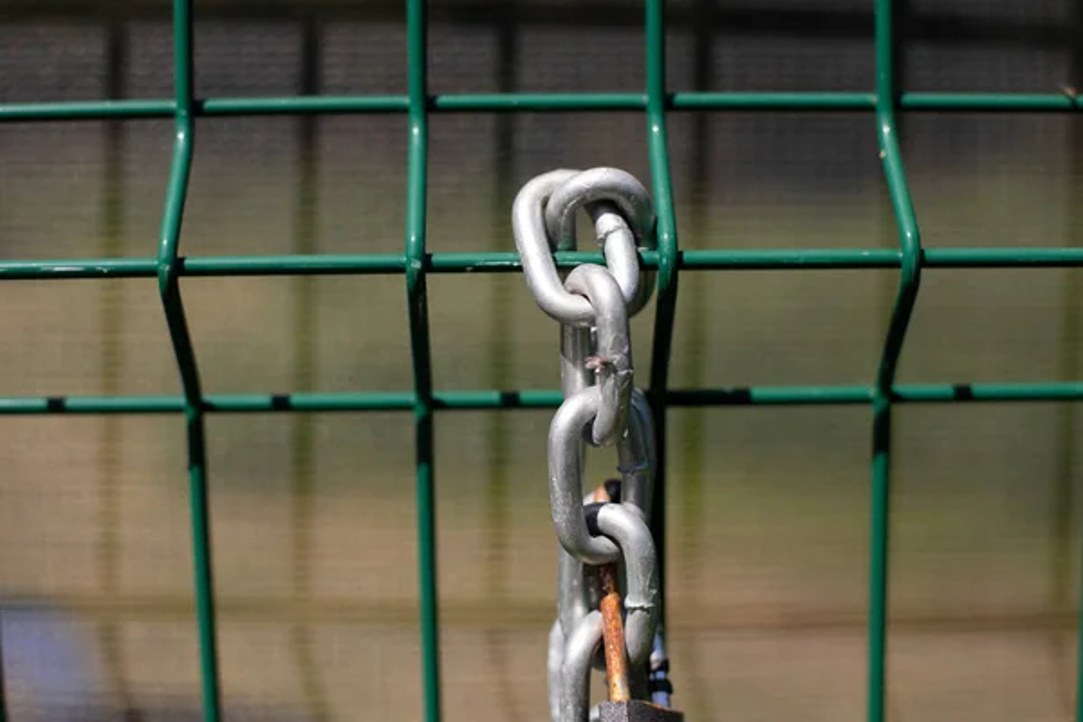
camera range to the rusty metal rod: 38.8 centimeters
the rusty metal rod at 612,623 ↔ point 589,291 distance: 7.0 centimeters
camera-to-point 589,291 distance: 38.2 centimeters
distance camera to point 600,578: 39.4 centimeters
